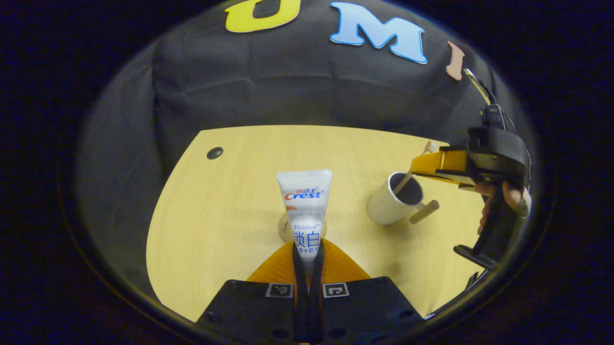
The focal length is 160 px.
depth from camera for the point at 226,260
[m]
0.23 m
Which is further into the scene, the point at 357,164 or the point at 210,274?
The point at 357,164
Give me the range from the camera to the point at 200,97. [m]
0.48 m
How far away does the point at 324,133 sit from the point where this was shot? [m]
0.52 m
